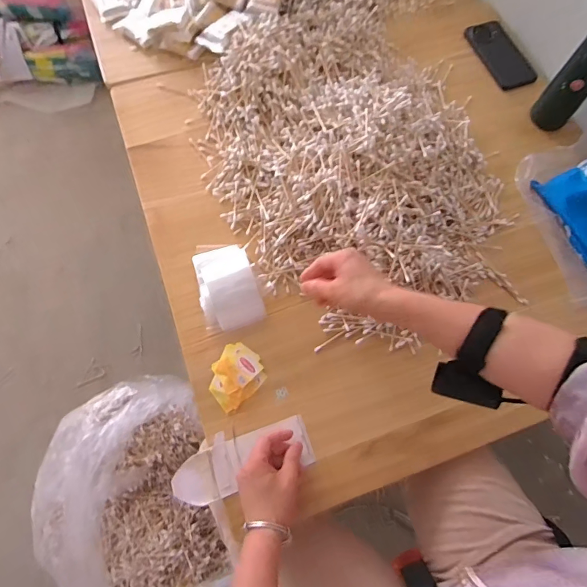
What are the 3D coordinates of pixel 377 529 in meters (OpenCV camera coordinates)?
(0.179, 0.503, 0.880)

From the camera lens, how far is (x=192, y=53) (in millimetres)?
711

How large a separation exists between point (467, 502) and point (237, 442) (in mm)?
300

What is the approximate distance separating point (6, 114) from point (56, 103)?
0.492ft

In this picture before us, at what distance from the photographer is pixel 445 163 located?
24.18 inches

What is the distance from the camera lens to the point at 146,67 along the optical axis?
0.715 meters

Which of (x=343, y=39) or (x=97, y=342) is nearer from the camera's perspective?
(x=343, y=39)

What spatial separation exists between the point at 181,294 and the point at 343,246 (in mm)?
239

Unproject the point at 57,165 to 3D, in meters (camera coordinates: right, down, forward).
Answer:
(-0.696, -0.377, 1.217)

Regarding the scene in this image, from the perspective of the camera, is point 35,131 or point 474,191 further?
point 35,131

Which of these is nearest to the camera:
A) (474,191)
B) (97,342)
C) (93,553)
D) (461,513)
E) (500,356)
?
(500,356)

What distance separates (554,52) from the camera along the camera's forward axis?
66.4cm

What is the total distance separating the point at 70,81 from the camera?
1271 millimetres

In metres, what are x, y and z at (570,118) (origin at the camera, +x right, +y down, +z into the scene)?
(0.410, -0.260, 0.612)

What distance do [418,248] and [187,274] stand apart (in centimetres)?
32.3

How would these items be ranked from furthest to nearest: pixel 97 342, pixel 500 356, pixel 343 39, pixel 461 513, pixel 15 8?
pixel 15 8
pixel 97 342
pixel 343 39
pixel 461 513
pixel 500 356

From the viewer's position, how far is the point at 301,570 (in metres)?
0.499

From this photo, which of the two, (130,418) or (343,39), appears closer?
(343,39)

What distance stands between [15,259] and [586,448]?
4.152 feet

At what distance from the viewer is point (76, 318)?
105.3 centimetres

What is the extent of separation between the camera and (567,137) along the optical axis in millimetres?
623

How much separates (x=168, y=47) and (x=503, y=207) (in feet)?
2.018

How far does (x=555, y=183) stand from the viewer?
59.6cm
